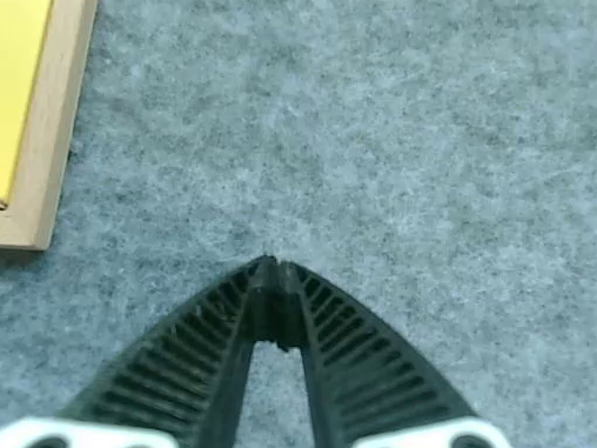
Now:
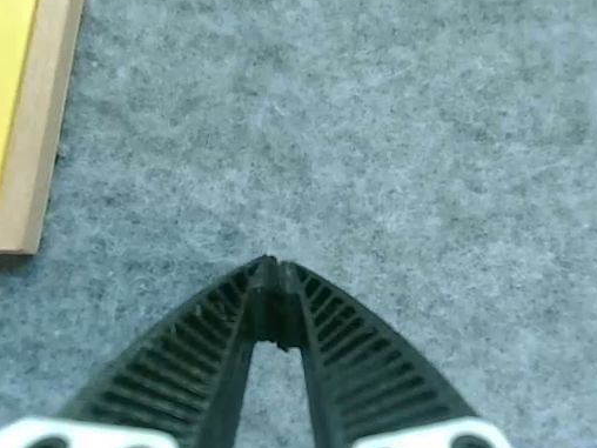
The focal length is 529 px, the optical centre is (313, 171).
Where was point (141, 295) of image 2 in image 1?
[151, 293]
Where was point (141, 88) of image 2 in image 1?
[154, 86]
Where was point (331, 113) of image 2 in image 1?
[344, 114]
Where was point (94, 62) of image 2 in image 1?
[108, 60]
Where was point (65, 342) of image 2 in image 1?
[75, 339]
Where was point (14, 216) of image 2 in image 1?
[27, 212]
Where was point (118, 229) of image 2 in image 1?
[129, 227]
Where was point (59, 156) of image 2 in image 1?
[71, 153]
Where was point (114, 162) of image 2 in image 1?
[126, 160]
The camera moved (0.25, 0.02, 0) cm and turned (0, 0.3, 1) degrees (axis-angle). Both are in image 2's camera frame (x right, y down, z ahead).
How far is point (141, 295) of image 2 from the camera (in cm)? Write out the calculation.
In image 1: (151, 293)
Lens distortion: small
Without the rotation = (151, 293) rotated by (0, -0.3, -1) degrees = (150, 296)
Parallax in x = 150 - 141 = 9 px, too small to triangulate
Estimated depth: about 14.3 cm
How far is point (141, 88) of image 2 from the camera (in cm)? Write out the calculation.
In image 1: (154, 86)
Lens distortion: small
Without the rotation = (154, 86) rotated by (0, -0.3, -1) degrees = (150, 89)
Parallax in x = 150 - 141 = 9 px, too small to triangulate
Estimated depth: about 16.0 cm
